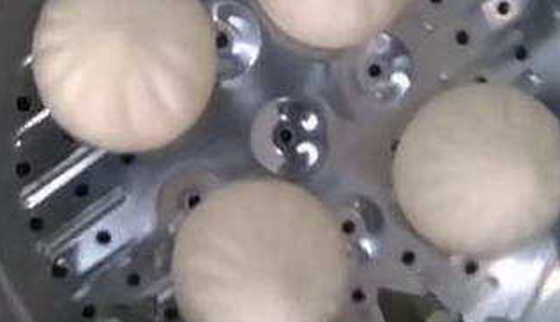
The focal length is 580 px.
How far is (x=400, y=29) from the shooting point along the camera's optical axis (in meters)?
0.27

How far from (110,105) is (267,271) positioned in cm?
8.8

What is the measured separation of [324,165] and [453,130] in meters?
0.06

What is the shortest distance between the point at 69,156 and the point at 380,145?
142 mm

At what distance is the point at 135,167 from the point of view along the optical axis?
10.29 inches

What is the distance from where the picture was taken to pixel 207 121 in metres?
0.27

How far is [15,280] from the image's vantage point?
248 millimetres

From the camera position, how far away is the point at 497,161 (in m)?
0.24

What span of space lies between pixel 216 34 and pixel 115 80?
0.06 metres

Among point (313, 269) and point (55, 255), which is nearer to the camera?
point (313, 269)

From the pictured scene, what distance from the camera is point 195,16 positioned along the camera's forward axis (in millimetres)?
236

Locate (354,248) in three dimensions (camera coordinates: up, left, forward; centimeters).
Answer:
(-4.1, -3.4, 27.3)

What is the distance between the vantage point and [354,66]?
272 mm

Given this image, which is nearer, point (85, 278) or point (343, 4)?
point (343, 4)

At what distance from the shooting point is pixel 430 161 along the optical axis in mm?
247

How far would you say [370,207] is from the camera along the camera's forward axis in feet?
0.90

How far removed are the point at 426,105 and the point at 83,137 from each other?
0.15 m

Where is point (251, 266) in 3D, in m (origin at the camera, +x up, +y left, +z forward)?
(-0.039, 0.011, 0.217)

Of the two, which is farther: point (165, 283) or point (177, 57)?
point (165, 283)

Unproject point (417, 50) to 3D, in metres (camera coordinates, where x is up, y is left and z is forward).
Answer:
(0.051, -0.063, 0.273)

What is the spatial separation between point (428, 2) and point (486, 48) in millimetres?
34
